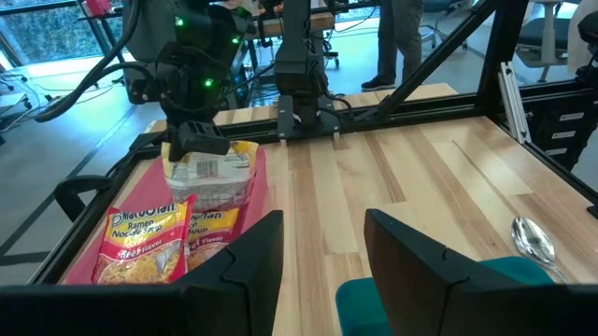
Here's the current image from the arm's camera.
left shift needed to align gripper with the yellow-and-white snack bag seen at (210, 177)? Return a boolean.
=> True
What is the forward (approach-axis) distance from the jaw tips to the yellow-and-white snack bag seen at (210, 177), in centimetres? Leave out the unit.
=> 26.7
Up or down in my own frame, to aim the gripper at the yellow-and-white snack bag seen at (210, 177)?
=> down
